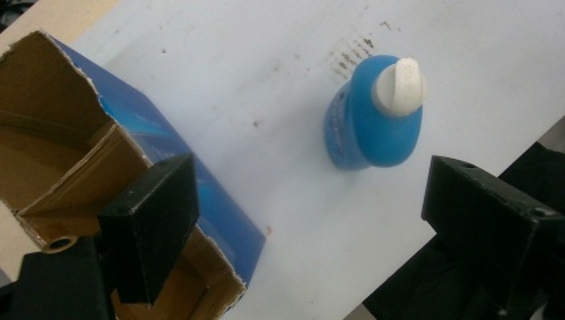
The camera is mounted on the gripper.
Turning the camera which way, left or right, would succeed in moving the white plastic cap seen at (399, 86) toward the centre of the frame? right
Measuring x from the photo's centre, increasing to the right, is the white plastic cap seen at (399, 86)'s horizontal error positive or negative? positive
